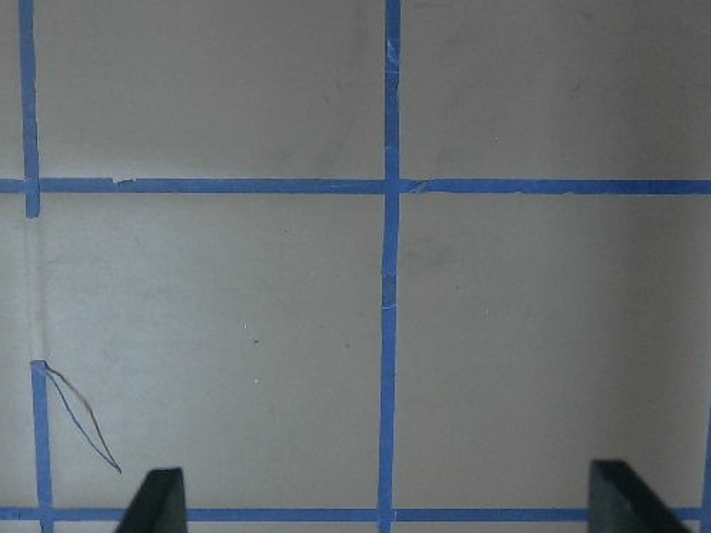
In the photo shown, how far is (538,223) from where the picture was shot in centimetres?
46.2

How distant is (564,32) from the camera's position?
1.449ft

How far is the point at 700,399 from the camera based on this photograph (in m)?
0.49

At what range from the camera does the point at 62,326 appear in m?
0.46

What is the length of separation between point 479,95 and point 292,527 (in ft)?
1.11

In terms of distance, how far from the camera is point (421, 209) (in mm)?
458

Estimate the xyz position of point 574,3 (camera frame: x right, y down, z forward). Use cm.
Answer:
(14.7, -17.6, 43.9)

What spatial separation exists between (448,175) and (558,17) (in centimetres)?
12.8

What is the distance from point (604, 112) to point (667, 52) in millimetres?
58

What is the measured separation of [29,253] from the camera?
1.481 feet

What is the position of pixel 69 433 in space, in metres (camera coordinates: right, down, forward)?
(-0.205, 0.120, 0.474)

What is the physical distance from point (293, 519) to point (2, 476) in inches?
8.39

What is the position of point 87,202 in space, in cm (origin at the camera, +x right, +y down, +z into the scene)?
(-18.3, -4.4, 44.7)

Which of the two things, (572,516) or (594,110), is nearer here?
(594,110)

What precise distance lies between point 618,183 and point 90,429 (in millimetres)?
410

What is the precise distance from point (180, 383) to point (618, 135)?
13.82 inches

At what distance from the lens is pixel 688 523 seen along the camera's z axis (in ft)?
1.65

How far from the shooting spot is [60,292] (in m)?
0.46

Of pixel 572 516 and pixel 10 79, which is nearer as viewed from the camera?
pixel 10 79

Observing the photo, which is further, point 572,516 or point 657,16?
point 572,516

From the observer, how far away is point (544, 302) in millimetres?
472
